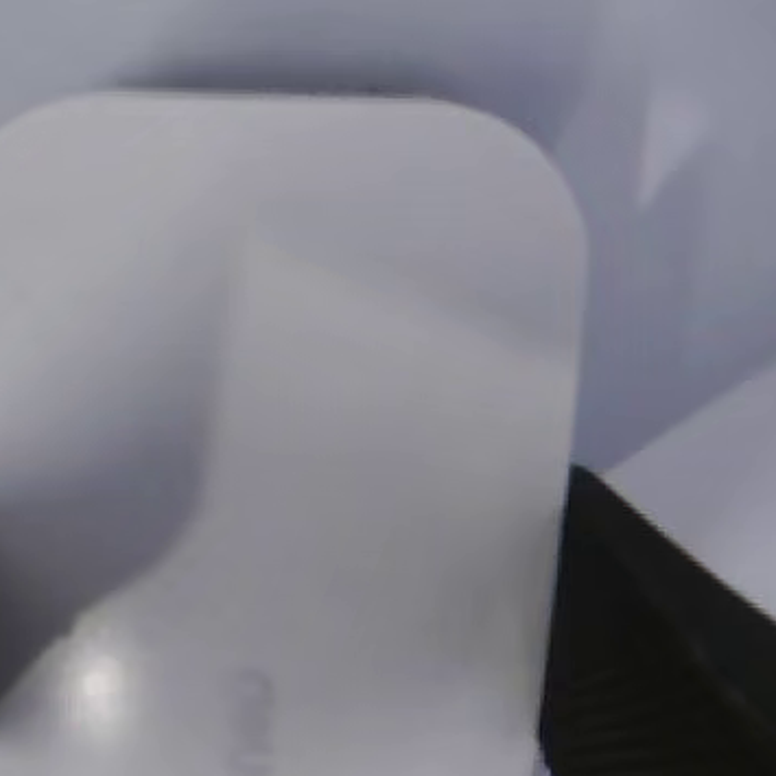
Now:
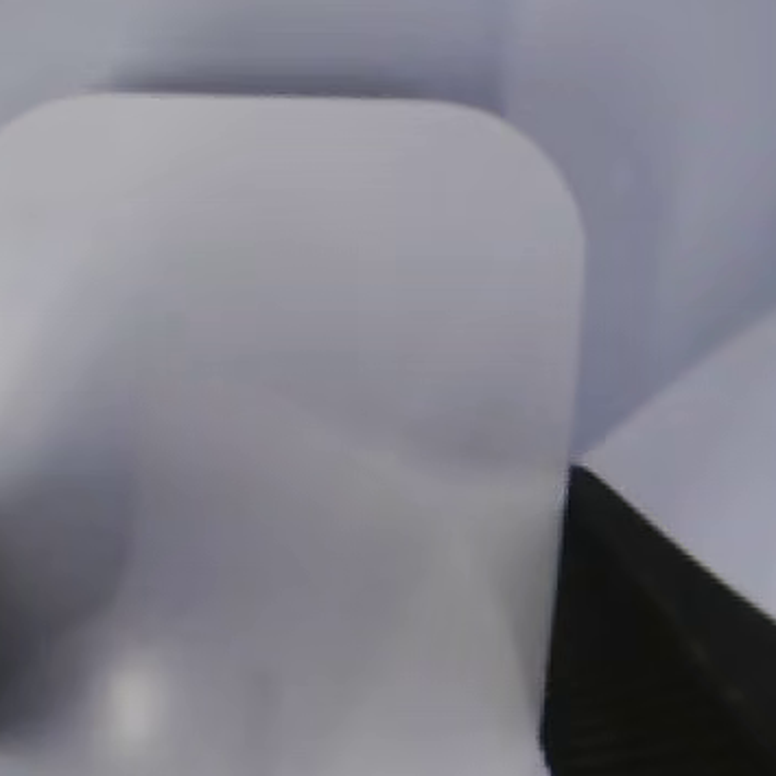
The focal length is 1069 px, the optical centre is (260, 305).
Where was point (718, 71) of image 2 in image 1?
[567, 65]
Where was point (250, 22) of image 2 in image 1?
[100, 41]
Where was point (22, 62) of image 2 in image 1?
out of view
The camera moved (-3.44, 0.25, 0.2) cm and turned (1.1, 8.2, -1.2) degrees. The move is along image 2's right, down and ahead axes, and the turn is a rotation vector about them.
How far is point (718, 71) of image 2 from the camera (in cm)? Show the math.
In image 1: (567, 65)
Lens distortion: small
With the camera's turn undone = (567, 65) rotated by (-1.1, -8.2, 1.2) degrees = (411, 98)
Parallax in x = 411 − 718 = -307 px
Pixels from centre = 411 − 260 = 151 px
Depth = (focal length × move right − pixels from centre × move ahead) ÷ parallax = (1069 × (-3.44) − 151 × 0.2) ÷ (-307) = (-3677.36 − 30.2) ÷ (-307) = -3707.56 ÷ (-307) = 12.1 cm
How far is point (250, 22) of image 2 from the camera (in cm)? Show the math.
In image 1: (100, 41)
Lens distortion: small
With the camera's turn undone = (100, 41) rotated by (-1.1, -8.2, 1.2) degrees = (-54, 50)
Parallax in x = -54 − 250 = -304 px
Pixels from centre = -54 − 260 = -314 px
Depth = (focal length × move right − pixels from centre × move ahead) ÷ parallax = (1069 × (-3.44) − (-314) × 0.2) ÷ (-304) = (-3677.36 − (-62.8)) ÷ (-304) = -3614.56 ÷ (-304) = 11.9 cm
